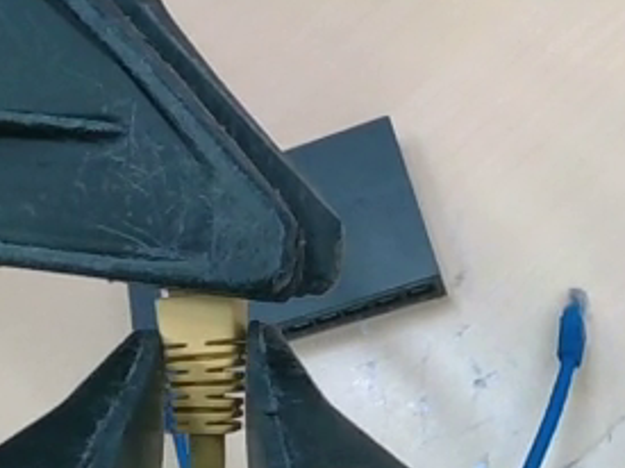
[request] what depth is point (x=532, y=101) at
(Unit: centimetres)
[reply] Around 48.7 cm
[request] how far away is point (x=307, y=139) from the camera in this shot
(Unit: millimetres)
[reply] Around 514 mm
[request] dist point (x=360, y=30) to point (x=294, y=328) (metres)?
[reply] Around 0.202 m
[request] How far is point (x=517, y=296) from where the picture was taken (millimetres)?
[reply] Around 437 mm
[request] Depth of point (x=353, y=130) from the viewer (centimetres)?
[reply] Around 47.8 cm
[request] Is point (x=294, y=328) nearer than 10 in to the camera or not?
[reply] Nope
